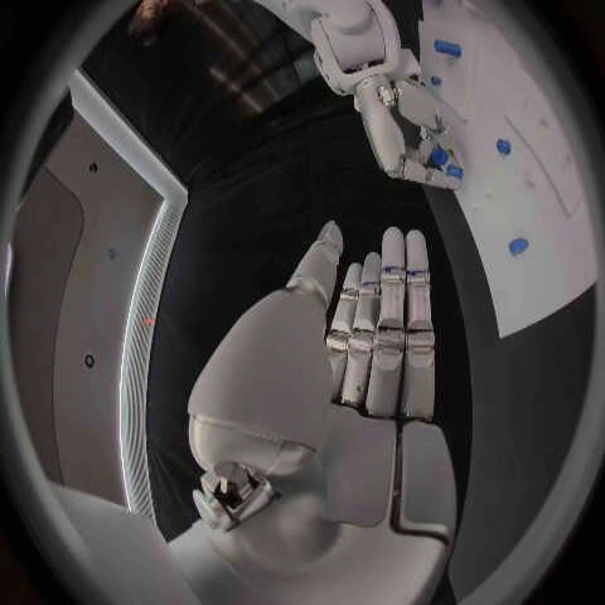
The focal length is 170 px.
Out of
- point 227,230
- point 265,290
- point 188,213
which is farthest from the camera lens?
point 188,213

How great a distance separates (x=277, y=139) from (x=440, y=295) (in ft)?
4.251

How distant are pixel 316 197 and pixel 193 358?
0.936m

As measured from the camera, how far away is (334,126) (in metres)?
0.911

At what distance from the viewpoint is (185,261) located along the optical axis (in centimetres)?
101.3

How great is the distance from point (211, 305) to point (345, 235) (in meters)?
0.729

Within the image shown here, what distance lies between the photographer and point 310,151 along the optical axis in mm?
900

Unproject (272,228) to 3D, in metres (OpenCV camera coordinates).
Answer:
(-0.166, -0.301, 0.824)

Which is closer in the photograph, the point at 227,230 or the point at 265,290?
the point at 265,290

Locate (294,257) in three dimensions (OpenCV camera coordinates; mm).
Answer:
(-51, -161, 744)

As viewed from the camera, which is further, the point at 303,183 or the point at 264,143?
the point at 264,143

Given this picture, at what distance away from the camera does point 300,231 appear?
0.769 m

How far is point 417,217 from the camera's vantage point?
0.610m

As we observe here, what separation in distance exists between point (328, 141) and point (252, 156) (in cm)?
58.1

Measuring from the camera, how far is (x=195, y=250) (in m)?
1.000

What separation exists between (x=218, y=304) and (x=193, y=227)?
2.222 feet

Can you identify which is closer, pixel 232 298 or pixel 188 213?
pixel 232 298

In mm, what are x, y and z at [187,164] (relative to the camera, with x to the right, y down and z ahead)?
(-1026, -961, 1077)

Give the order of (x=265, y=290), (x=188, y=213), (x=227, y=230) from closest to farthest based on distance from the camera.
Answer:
(x=265, y=290) → (x=227, y=230) → (x=188, y=213)

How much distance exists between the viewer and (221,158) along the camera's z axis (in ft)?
3.737

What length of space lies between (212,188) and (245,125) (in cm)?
47.8

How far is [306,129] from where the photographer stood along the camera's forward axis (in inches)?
38.62

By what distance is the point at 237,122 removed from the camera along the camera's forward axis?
3.097ft
